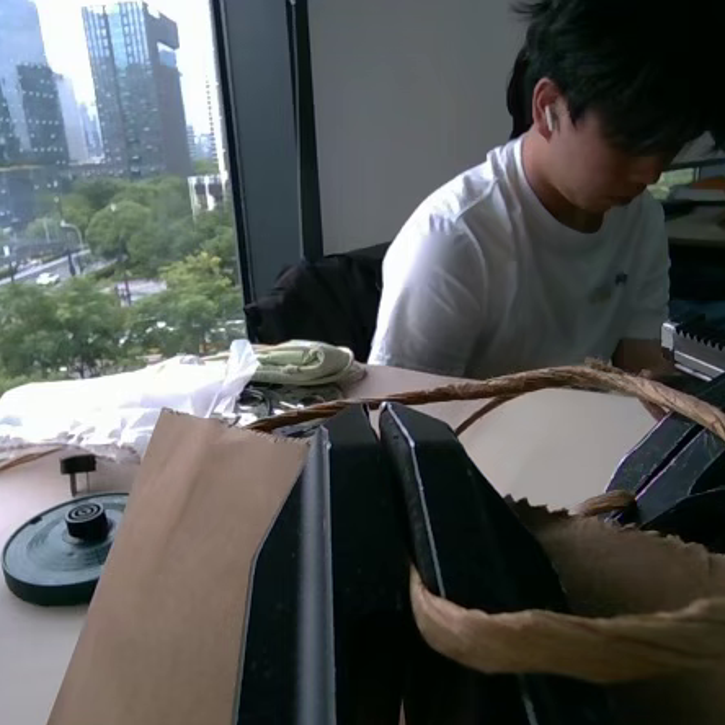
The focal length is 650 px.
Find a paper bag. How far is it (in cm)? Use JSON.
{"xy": [151, 681], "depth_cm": 10.0}
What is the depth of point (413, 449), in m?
0.073
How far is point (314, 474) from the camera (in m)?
0.074
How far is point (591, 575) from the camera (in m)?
0.082
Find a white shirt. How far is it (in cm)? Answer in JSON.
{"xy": [495, 289], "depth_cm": 83.5}
